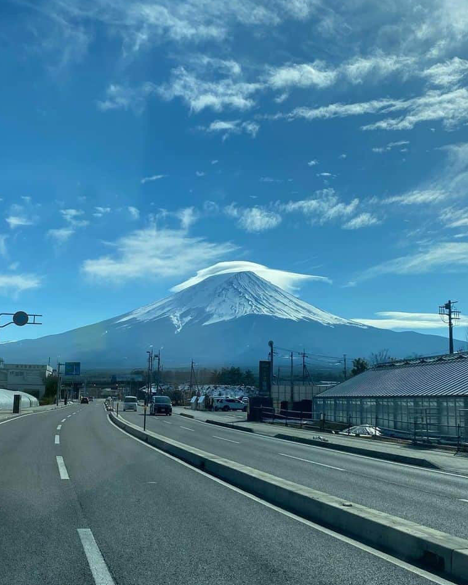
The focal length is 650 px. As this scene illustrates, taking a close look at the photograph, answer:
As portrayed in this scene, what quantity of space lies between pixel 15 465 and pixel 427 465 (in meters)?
12.6

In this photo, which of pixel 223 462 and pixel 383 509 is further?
pixel 223 462

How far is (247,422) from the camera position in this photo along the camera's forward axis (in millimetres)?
51170

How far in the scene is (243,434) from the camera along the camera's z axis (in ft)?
115

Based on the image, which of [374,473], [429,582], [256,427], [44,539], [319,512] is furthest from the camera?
[256,427]

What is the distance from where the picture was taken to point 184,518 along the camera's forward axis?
9127 mm

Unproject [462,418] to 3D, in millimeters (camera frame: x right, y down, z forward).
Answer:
(10608, 5869, 30498)

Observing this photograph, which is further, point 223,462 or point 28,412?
point 28,412

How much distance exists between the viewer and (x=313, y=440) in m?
30.2

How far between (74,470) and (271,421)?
40.9m

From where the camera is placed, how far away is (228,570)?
6.40 metres

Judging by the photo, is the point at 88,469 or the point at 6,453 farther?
the point at 6,453

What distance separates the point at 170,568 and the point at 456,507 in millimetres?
6663

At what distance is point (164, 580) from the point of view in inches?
238

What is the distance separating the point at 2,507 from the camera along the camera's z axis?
959 centimetres

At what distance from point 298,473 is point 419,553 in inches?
346

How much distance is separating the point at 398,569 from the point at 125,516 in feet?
13.4

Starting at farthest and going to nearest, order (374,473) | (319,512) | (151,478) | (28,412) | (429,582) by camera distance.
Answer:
1. (28,412)
2. (374,473)
3. (151,478)
4. (319,512)
5. (429,582)

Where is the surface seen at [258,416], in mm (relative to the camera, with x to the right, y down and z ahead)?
(2053, 10512, 55367)

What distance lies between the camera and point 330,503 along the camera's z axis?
919 cm

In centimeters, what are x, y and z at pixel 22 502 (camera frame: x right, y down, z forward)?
(-325, 324, 1008)

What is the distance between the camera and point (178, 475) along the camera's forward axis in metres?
14.0

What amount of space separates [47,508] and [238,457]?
10.5 meters
